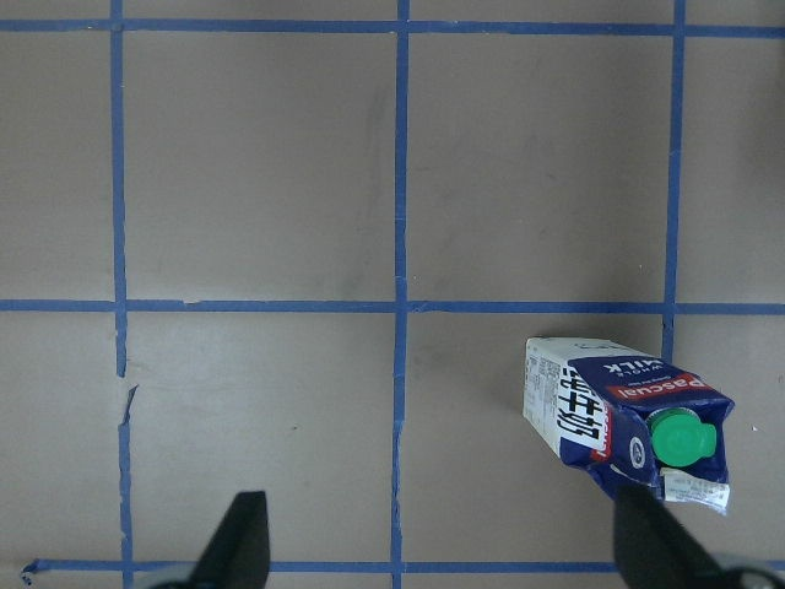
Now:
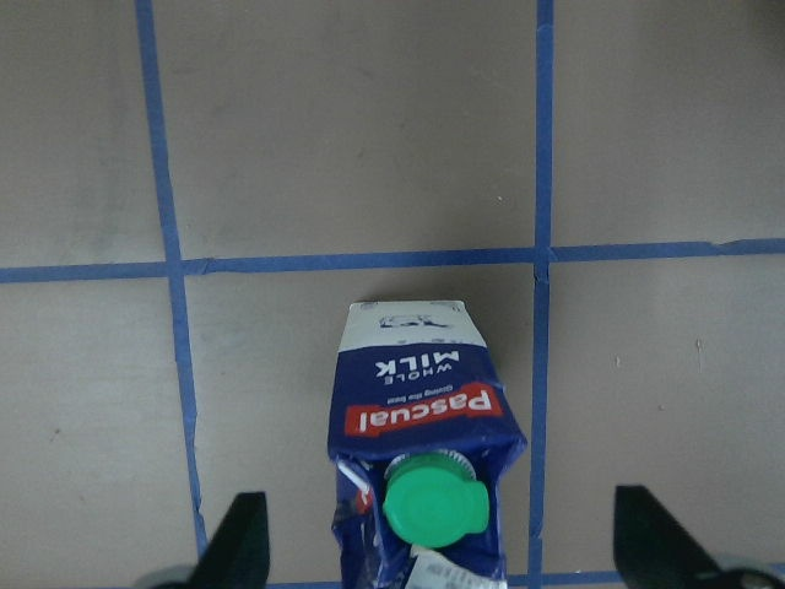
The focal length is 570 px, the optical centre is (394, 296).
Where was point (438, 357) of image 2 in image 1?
[647, 362]
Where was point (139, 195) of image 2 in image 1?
[383, 253]
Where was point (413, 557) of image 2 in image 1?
[662, 476]
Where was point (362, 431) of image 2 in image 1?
[626, 397]
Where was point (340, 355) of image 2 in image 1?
[570, 362]
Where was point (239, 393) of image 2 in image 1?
[438, 403]
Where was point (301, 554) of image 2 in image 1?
[472, 537]
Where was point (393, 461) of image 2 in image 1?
[651, 414]
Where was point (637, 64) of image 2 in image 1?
[736, 179]
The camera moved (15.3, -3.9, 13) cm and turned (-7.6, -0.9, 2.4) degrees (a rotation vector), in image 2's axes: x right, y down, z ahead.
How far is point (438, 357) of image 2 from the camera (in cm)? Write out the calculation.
Same point in image 1: (647, 362)
Lens distortion: small
Corrected for the turn = (647, 362) rotated by (7.6, 0.9, -2.4) degrees = (657, 275)
Disparity in x = 657 - 438 = 219 px
Pixels from centre = 657 - 394 = 263 px
Depth = (focal length * move right - pixels from centre * move ahead) / disparity = (570 * 15.3 - 263 * 13) / 219 = (8721 - 3419) / 219 = 5302 / 219 = 24.2 cm
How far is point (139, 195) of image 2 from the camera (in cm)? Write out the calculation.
Same point in image 1: (383, 253)
Lens distortion: small
Corrected for the turn = (383, 253) rotated by (7.6, 0.9, -2.4) degrees = (388, 176)
Disparity in x = 388 - 139 = 249 px
Pixels from centre = 388 - 394 = -6 px
Depth = (focal length * move right - pixels from centre * move ahead) / disparity = (570 * 15.3 - (-6) * 13) / 249 = (8721 - (-78)) / 249 = 8799 / 249 = 35.3 cm
